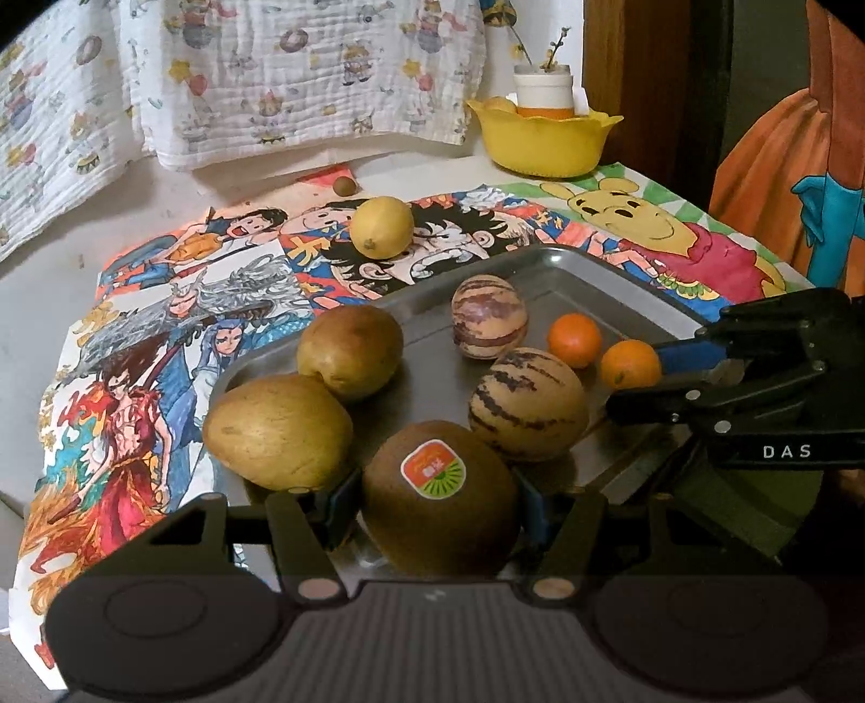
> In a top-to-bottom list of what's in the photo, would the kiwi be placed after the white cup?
yes
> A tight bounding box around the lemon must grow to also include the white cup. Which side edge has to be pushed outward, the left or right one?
right
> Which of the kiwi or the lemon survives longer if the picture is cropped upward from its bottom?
the lemon
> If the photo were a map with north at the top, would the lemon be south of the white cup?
yes
